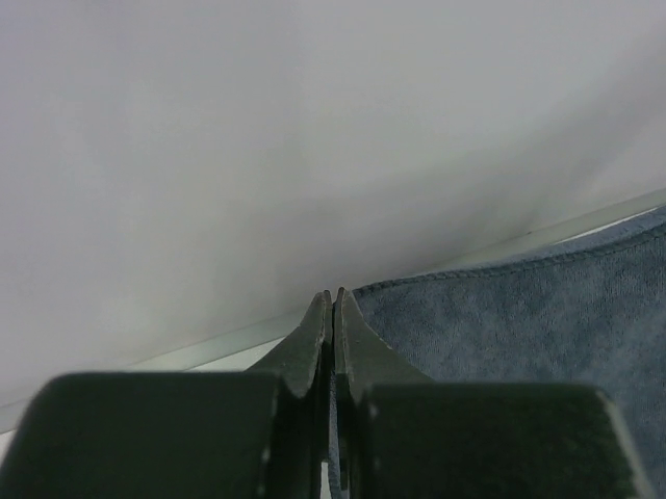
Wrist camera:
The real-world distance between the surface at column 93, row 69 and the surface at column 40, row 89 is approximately 1.8 cm.
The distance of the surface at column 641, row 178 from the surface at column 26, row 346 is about 58.8 cm.
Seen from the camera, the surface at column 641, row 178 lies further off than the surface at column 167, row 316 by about 16.3 cm.
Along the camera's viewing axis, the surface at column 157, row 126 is 16.1 cm out.
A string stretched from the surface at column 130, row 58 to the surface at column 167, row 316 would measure 19.7 cm.
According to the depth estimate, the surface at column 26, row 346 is 25.2 cm from the camera.
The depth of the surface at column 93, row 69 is 13.4 cm.
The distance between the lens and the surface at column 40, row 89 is 13.2 cm.
